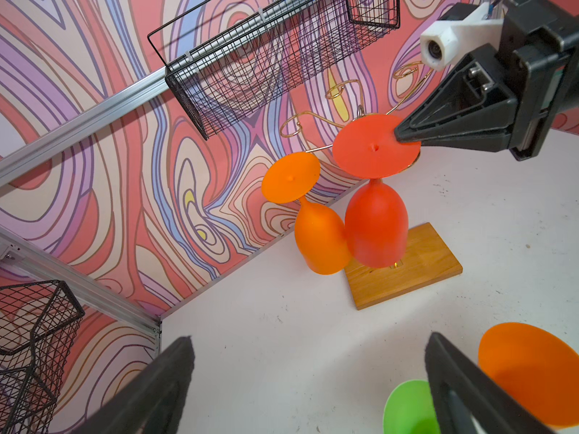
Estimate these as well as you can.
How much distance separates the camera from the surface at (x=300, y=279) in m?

0.599

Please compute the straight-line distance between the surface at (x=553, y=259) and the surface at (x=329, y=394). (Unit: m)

0.455

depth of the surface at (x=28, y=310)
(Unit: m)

0.484

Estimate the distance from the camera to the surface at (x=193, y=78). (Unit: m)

0.487

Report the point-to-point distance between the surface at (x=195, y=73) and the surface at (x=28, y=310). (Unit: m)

0.525

